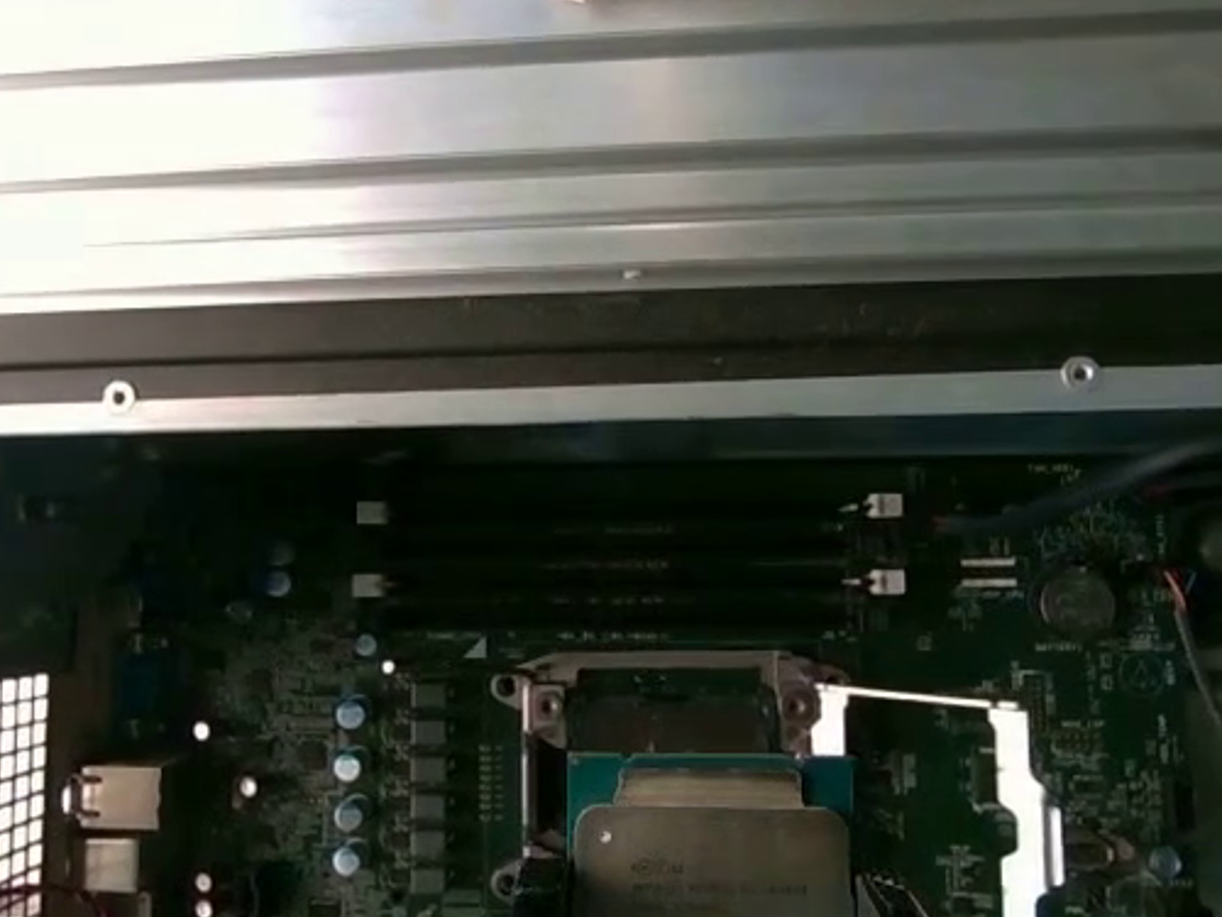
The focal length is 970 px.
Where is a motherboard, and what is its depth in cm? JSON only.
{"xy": [350, 639], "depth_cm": 28.5}
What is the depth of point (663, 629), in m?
0.281
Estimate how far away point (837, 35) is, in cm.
31.5
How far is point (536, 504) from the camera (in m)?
0.287
